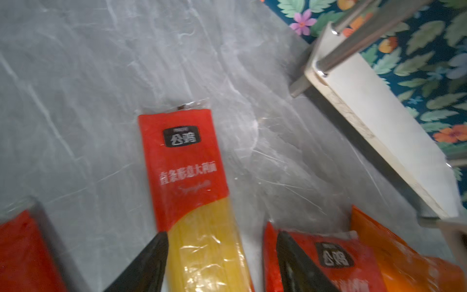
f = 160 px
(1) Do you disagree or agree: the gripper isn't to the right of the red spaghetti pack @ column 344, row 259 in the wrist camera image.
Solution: Agree.
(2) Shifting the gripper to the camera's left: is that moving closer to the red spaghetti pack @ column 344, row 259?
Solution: No.
